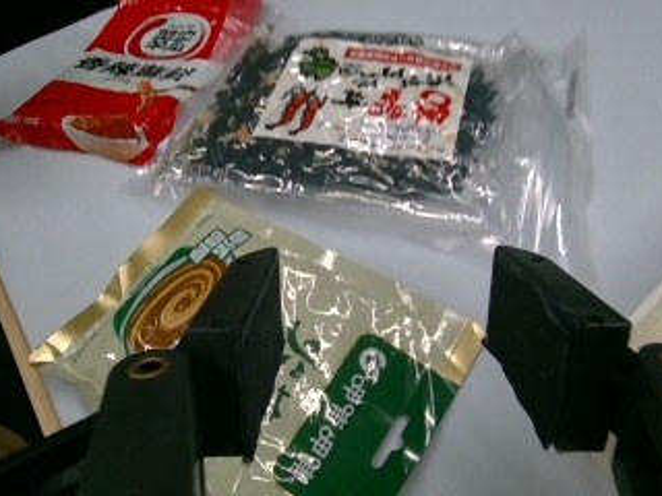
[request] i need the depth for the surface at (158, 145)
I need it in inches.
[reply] 12.6 inches
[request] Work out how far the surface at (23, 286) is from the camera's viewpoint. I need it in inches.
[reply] 10.5 inches
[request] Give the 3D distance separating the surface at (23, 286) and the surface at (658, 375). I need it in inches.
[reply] 12.0 inches
